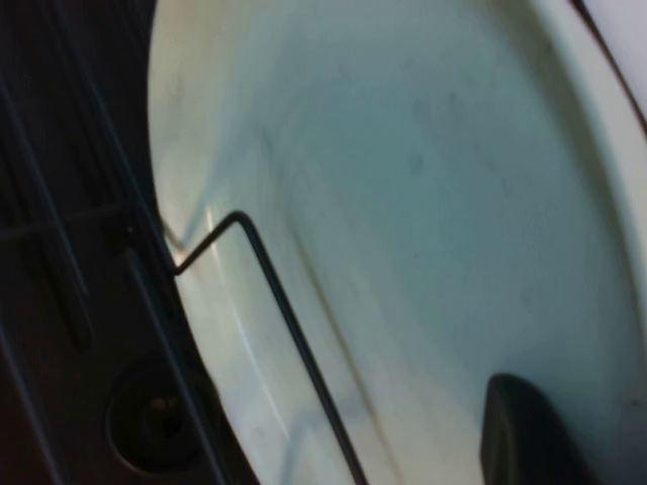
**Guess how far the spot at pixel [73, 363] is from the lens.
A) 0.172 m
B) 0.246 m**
B

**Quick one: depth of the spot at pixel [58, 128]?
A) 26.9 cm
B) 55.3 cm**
A

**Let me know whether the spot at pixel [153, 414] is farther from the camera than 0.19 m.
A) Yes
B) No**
A

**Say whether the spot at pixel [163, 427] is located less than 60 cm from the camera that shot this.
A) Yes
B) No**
A

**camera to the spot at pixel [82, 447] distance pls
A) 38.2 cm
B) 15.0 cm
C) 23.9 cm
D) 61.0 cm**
C

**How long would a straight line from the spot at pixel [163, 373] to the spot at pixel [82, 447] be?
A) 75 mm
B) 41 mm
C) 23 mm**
B

